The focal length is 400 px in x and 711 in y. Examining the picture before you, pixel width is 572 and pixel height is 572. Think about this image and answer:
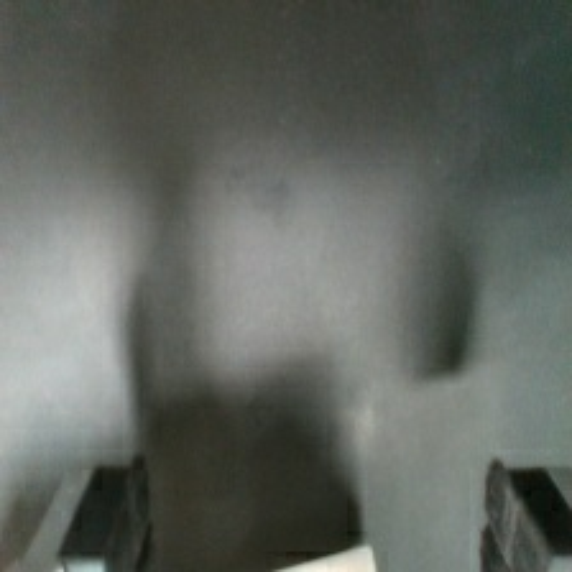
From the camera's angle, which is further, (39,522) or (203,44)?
(39,522)

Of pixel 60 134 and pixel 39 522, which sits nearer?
pixel 60 134

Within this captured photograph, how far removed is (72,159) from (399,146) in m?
0.062

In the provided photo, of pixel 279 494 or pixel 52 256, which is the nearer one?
pixel 52 256

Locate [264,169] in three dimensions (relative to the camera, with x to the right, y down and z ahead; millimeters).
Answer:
(-5, -12, 79)

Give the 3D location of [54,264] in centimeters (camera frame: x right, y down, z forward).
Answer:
(-4.7, -0.2, 8.1)

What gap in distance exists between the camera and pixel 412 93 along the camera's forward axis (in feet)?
0.254

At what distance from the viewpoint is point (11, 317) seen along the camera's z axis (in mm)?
83

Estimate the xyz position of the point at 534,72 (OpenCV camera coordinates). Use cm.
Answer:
(4.7, -2.3, 7.8)

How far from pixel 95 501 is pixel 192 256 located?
0.031 meters

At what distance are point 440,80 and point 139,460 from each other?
0.255 feet

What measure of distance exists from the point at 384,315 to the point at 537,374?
0.040 metres

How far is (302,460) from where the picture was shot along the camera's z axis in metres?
0.099

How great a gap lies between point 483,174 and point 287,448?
0.055m

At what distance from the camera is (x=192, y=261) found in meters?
0.083

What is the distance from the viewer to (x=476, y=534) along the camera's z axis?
0.109 meters

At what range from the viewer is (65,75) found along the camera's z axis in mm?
72

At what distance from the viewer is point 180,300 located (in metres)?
0.085

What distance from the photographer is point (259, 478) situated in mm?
99

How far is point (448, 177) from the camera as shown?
0.270 feet

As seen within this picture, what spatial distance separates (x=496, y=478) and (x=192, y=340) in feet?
0.209
